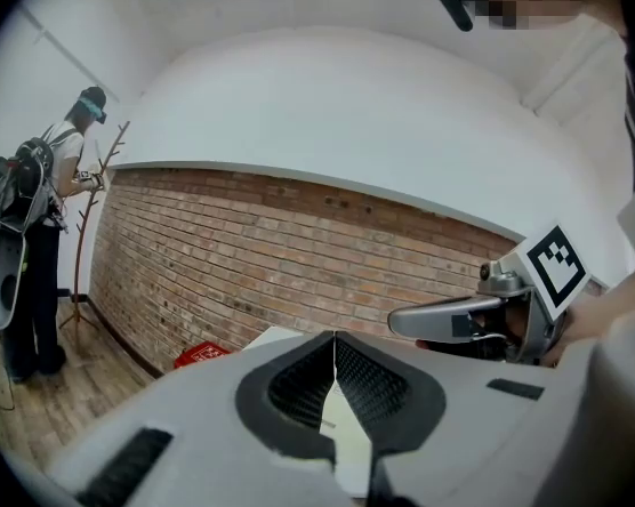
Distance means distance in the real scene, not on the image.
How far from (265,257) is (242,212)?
27.0 centimetres

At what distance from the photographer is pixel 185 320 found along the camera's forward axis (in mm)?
834

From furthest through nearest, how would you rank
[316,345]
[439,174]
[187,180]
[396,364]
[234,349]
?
[187,180] → [234,349] → [439,174] → [316,345] → [396,364]

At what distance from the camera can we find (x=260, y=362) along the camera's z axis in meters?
0.071

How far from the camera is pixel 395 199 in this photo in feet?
2.236

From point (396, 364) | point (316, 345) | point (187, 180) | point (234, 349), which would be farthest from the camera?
point (187, 180)

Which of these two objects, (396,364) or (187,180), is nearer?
(396,364)

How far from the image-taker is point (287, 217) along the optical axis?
31.98 inches

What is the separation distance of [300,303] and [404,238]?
561 millimetres

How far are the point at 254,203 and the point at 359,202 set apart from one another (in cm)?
52.6

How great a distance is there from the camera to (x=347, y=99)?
27.04 inches

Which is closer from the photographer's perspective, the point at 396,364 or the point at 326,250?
the point at 396,364

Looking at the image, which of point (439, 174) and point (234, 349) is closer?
point (439, 174)

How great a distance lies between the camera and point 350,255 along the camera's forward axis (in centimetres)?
75.9

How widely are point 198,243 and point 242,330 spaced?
525mm

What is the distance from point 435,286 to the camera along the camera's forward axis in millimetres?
694

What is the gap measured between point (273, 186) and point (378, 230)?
0.565 m

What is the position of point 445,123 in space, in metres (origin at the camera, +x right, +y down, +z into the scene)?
(0.653, -0.668, 0.613)

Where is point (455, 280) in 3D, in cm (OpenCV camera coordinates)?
(65.6, 13.7, 68.3)

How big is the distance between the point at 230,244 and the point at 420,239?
3.066 ft

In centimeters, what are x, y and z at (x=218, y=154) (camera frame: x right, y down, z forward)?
(-50.9, -49.3, 74.1)

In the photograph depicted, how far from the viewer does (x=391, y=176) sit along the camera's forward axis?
0.626 meters

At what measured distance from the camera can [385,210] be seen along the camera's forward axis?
757mm
